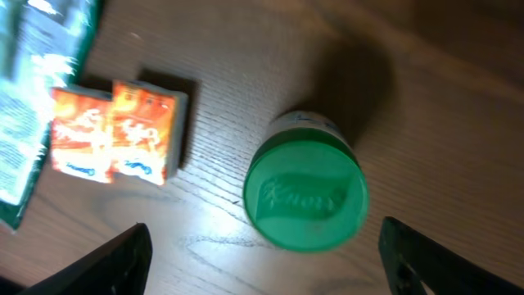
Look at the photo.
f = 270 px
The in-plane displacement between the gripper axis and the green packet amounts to 16.6 centimeters left and 6.9 centimeters up.
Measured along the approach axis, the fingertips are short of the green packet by 15.1 centimeters.
